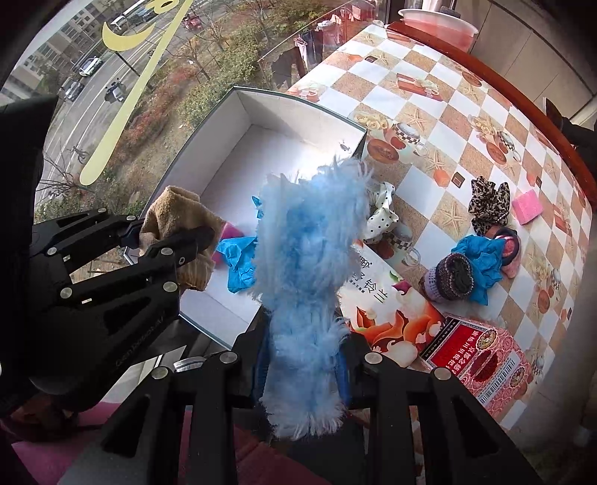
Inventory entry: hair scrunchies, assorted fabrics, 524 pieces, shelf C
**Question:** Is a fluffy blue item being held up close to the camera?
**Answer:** Yes, it is.

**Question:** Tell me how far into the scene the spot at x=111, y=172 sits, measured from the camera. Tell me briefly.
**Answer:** Approximately 168.5 cm.

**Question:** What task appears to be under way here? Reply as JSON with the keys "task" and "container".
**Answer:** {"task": "sorting small items on a table, likely into or out of a box", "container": "open box"}

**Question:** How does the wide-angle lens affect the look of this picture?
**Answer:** It gives a fisheye-like distortion, making straight edges near the sides look curved or tilted.

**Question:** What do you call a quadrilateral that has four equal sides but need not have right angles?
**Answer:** It is called a rhombus.

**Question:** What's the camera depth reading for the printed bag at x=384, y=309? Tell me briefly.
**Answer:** About 22.8 cm from the camera.

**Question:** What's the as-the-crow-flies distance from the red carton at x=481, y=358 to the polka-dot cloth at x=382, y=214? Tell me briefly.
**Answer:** About 18.4 cm.

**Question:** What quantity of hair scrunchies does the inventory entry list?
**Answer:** 524 pieces

